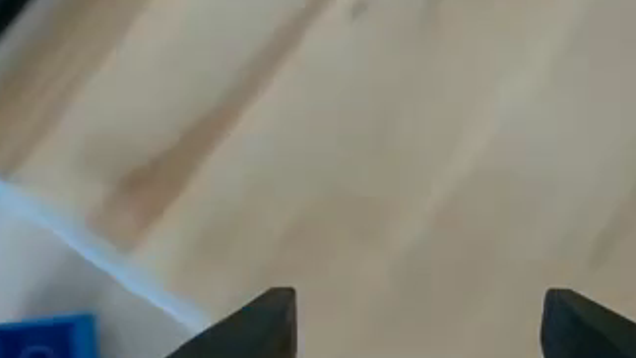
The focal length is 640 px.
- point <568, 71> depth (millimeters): 266
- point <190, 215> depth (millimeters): 257
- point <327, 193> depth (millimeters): 259
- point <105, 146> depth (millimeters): 260
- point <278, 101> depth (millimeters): 263
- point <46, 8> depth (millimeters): 268
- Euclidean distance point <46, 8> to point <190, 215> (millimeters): 101
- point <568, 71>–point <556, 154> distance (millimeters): 36
